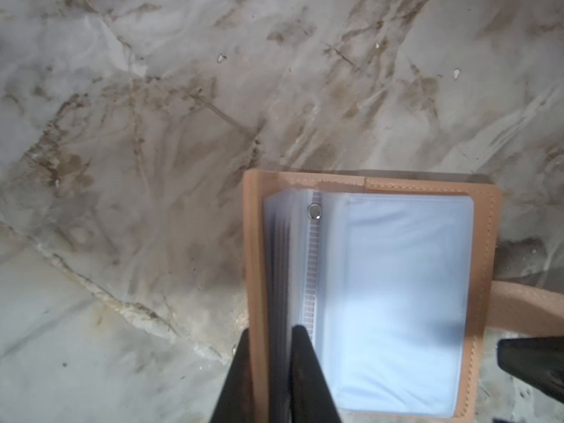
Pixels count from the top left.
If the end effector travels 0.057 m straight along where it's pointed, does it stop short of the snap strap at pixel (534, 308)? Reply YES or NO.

NO

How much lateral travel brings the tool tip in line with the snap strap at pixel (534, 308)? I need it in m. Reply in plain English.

Roughly 0.108 m right for the snap strap at pixel (534, 308).

